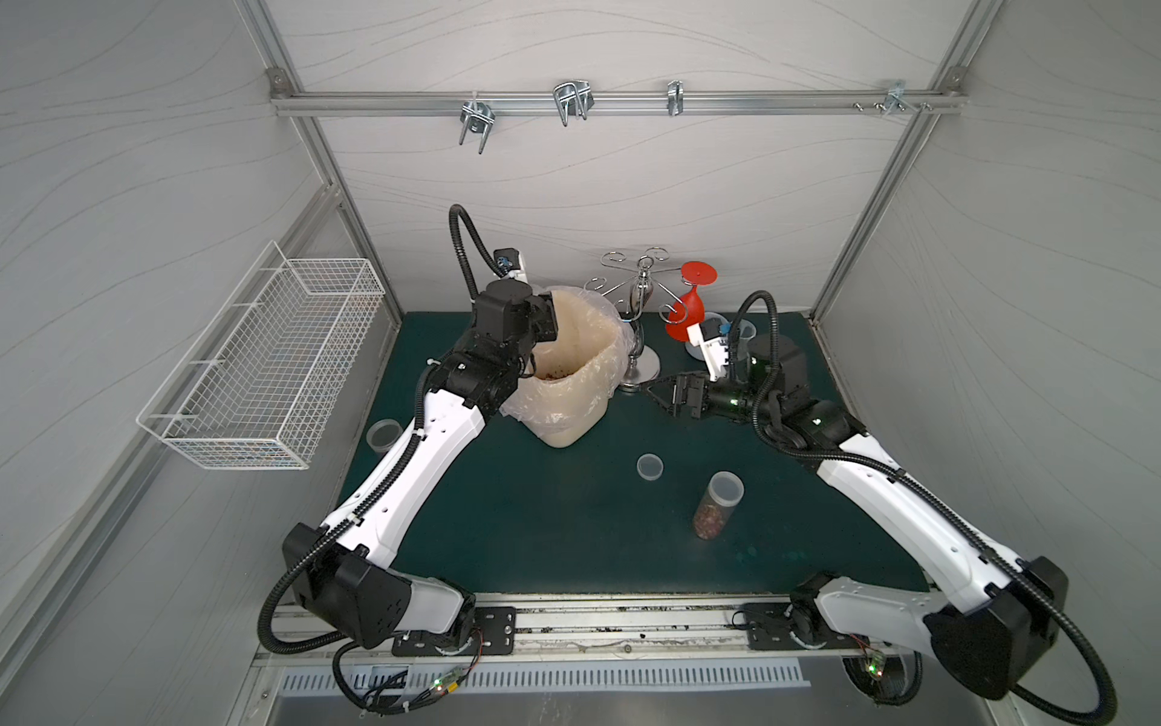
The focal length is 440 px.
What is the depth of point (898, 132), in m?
0.900
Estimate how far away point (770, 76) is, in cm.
81.3
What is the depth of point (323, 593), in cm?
42.9
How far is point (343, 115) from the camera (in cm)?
87.4
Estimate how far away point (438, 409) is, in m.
0.488
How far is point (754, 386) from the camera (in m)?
0.581
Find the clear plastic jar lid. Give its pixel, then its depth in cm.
(649, 467), 94.7 cm
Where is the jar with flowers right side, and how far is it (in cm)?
(725, 489), 74.1 cm
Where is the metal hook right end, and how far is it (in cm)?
(896, 93), 78.0 cm
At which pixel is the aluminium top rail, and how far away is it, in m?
(282, 103), 0.790 m
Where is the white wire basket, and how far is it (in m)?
(262, 384), 0.698 m
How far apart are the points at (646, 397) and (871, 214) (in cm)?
76.1
